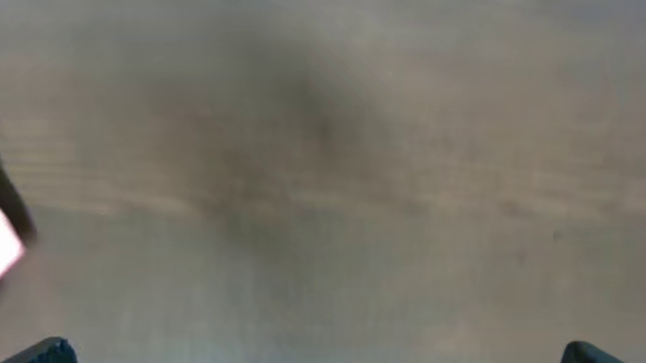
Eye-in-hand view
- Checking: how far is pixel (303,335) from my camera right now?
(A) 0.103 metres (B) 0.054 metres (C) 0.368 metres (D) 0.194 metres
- C
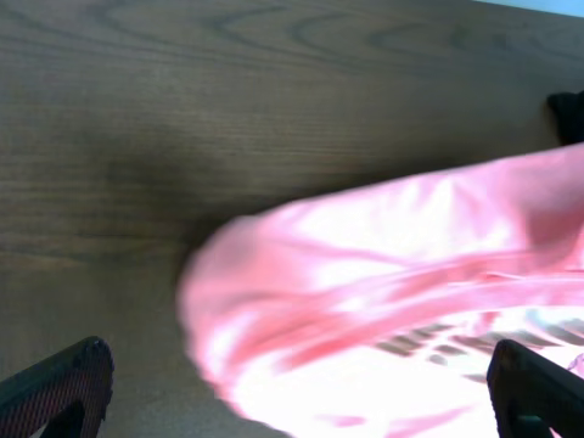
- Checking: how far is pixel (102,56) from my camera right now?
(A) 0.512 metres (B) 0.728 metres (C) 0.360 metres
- C
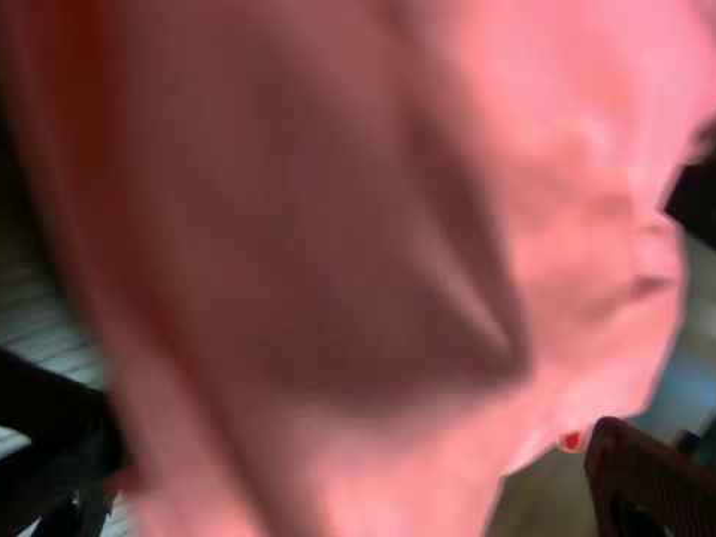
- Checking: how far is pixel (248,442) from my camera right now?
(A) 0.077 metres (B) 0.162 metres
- A
